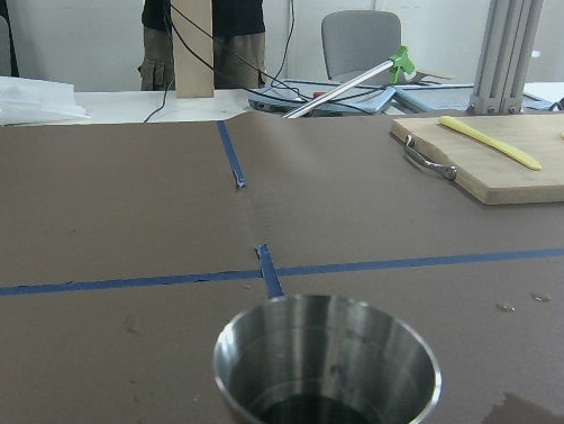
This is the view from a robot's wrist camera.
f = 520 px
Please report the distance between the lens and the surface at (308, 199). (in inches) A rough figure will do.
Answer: 19 in.
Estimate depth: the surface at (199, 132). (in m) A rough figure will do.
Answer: 0.67 m.
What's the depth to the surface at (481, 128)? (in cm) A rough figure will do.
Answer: 65 cm.
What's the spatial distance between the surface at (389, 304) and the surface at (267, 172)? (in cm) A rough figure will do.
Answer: 24 cm.
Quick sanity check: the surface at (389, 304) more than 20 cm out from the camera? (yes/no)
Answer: Yes.
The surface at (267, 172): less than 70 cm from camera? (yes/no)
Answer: Yes.
